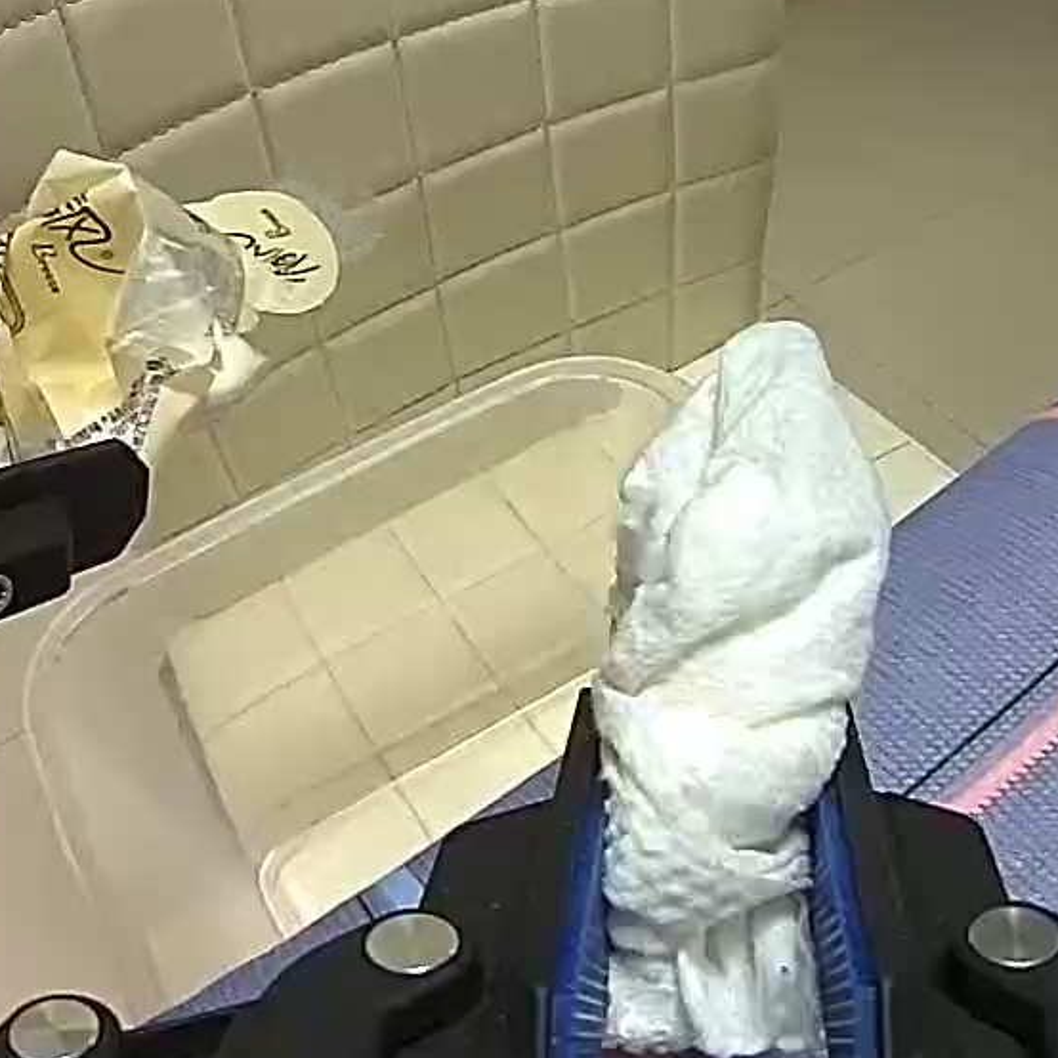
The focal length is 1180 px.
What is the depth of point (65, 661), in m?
0.36
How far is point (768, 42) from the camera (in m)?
0.56
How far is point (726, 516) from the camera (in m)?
0.11
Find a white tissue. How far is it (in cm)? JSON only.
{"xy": [757, 524], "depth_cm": 10.6}
